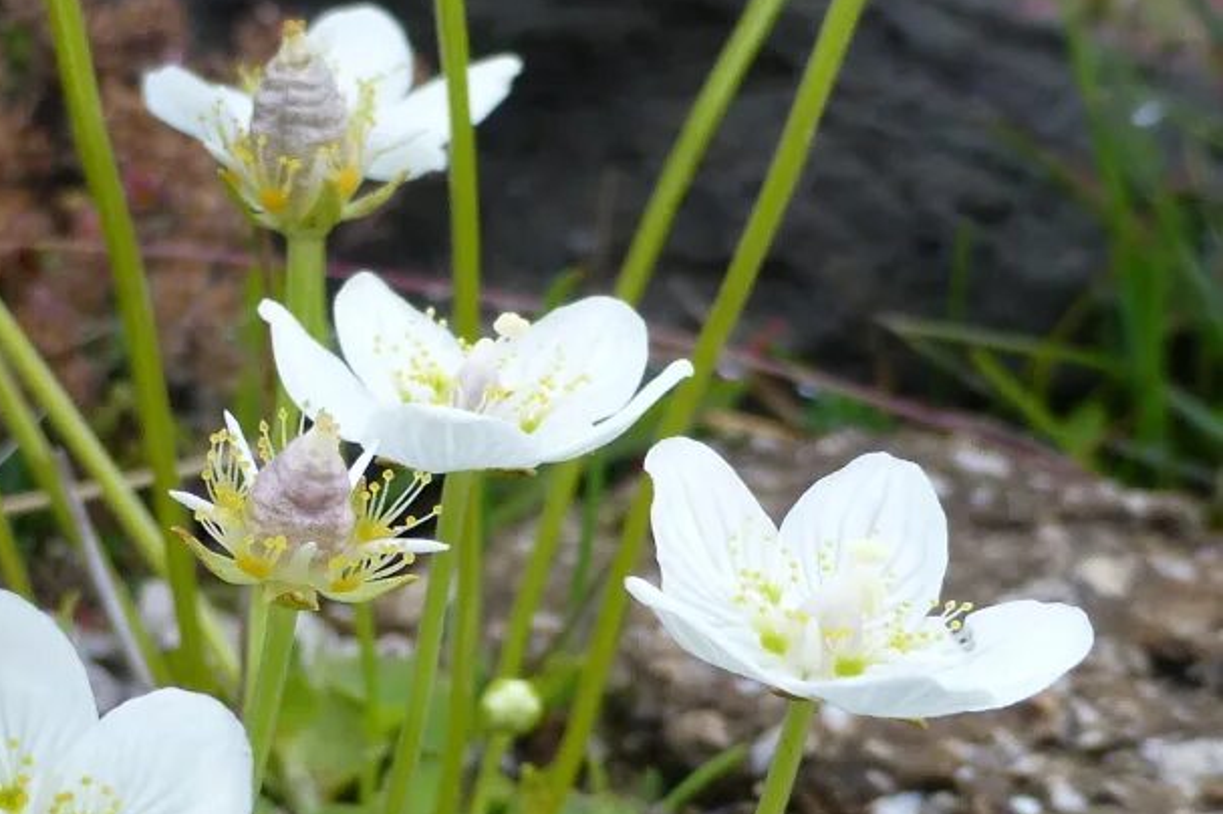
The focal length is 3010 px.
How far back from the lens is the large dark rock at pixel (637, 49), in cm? 28.4 centimeters
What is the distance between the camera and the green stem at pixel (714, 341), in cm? 18.0 centimeters
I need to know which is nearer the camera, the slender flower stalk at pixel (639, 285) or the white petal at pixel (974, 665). the white petal
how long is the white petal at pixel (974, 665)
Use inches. 0.6 inches
